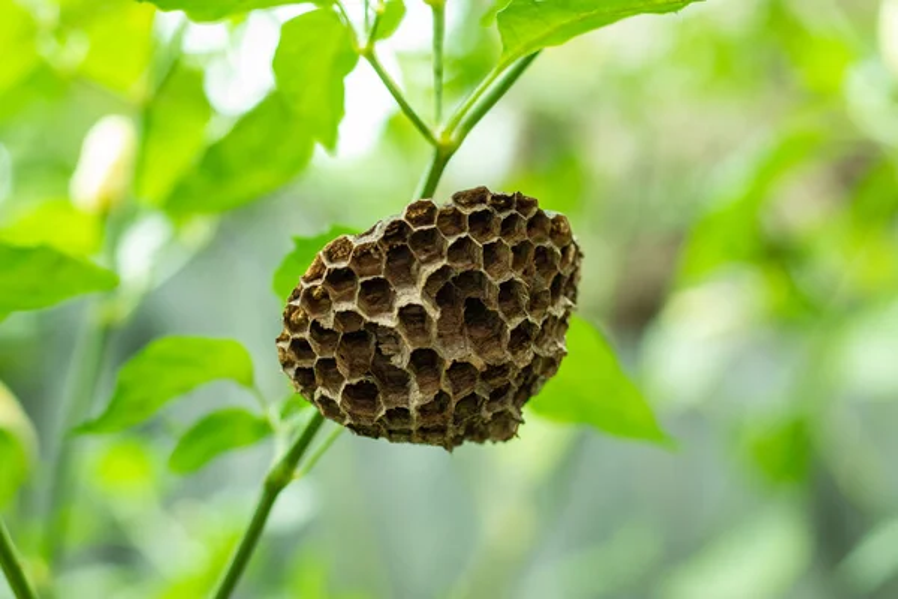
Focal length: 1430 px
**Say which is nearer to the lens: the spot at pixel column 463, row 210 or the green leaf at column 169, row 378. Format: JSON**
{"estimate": "spot at pixel column 463, row 210"}

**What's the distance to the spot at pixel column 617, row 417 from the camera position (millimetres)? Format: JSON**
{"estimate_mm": 274}

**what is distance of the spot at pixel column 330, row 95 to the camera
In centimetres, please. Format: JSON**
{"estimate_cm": 25.6}

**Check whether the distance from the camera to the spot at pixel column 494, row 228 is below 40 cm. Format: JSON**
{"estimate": true}

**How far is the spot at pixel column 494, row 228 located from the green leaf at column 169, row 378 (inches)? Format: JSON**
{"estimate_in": 3.0}

